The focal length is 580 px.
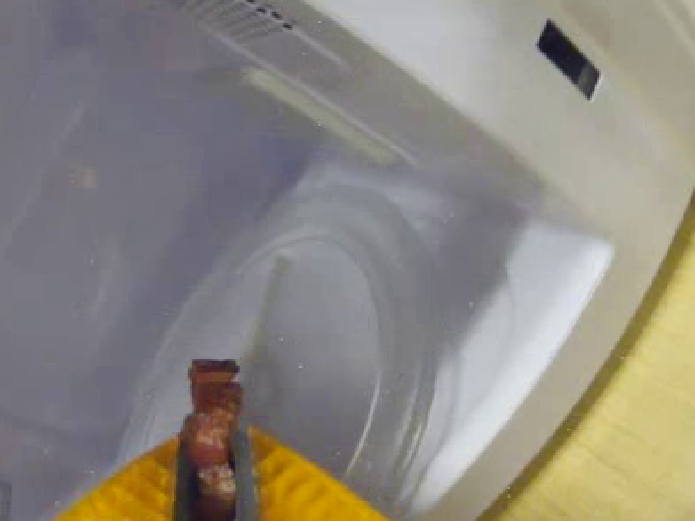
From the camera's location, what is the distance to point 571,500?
0.564ft

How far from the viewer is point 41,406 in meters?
0.327

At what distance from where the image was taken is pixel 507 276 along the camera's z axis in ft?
0.614

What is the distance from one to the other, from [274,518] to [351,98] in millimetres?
124

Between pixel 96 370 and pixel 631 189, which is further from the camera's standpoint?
pixel 96 370

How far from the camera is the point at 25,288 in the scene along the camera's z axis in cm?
32.0

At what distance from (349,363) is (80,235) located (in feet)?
0.683

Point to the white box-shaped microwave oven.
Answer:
(183,96)

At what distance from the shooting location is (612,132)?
0.458 feet

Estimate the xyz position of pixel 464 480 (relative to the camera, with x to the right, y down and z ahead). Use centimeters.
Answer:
(4.1, 7.8, 16.7)

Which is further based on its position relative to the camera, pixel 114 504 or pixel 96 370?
pixel 96 370

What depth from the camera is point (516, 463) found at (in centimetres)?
17.3

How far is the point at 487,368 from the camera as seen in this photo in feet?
0.584

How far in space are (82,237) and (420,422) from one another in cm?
25.4

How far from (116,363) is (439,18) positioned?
0.333m

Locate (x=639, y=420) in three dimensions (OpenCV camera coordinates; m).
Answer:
(0.102, 0.061, 0.170)

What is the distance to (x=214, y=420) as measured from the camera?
0.143 meters

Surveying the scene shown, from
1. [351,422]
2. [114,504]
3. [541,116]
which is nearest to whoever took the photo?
[114,504]
